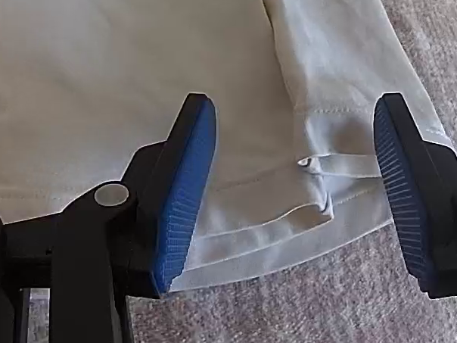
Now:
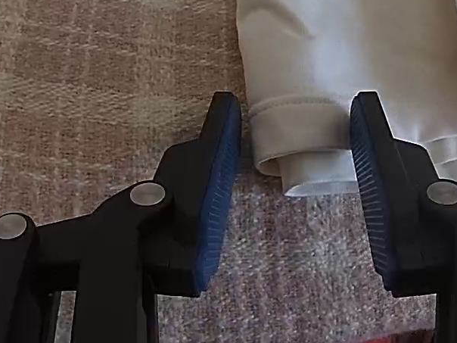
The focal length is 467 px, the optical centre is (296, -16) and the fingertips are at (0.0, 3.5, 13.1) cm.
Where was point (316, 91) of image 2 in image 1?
[3, 181]
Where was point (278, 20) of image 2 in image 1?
out of view
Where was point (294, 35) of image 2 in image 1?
out of view
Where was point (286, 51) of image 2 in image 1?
out of view
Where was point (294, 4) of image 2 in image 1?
out of view
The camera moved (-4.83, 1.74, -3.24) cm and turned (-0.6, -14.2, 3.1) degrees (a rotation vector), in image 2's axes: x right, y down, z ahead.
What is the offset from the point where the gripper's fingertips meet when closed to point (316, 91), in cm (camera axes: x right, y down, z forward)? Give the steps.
Same point in image 1: (3, 181)
Lens distortion: too large to triangulate
Estimated depth: about 13.2 cm
Right of the camera = (x - centre x) * depth / focal length = (316 - 296) * 13.2 / 467 = 0.6 cm
Down from the camera = (y - centre y) * depth / focal length = (91 - (-16)) * 13.2 / 467 = 3.0 cm
Offset = (right, down, depth) - fingertips = (0.6, 3.0, 13.2) - (0.0, 3.5, 13.1) = (0.6, -0.5, 0.1) cm
Would closing now pinch that exact spot? yes
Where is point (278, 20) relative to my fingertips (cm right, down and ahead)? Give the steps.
Same point in image 1: out of view, so can't triangulate
Estimated depth: about 14.4 cm
Right of the camera = (x - centre x) * depth / focal length = (278 - 296) * 14.4 / 467 = -0.6 cm
Down from the camera = (y - centre y) * depth / focal length = (20 - (-16)) * 14.4 / 467 = 1.1 cm
Offset = (right, down, depth) - fingertips = (-0.6, 1.1, 14.4) - (0.0, 3.5, 13.1) = (-0.6, -2.4, 1.3) cm
Would closing now pinch that exact spot? no
